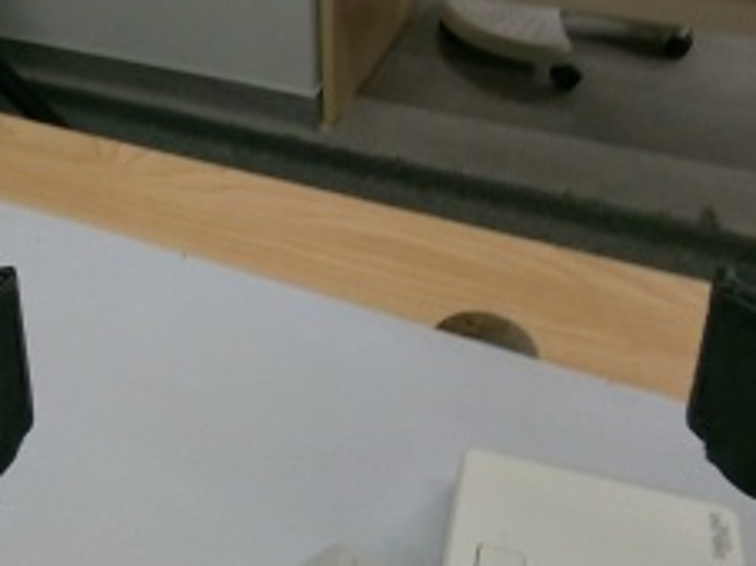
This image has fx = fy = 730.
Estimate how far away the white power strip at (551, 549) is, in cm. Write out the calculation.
Actual size ~ 8.7 cm
Opposite edges: (447, 549), (741, 549)
Size in the image = 741 - 447 = 294 px
Distance from the camera = focal length * actual size / size in the image = 730 * 8.7 / 294 = 21.6 cm
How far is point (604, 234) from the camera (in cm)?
129.2
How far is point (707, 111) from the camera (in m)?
1.578
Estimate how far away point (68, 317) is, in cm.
33.0
